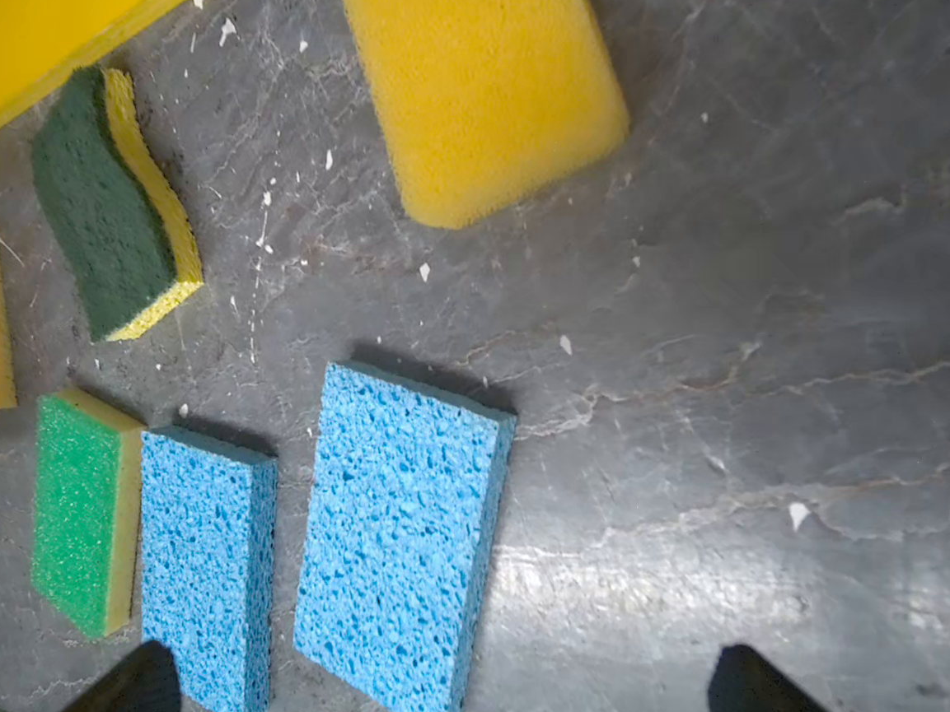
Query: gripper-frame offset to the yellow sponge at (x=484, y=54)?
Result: 0.8 cm to the right, 8.8 cm up and 11.8 cm forward
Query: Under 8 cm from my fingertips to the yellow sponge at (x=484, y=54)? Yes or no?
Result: no
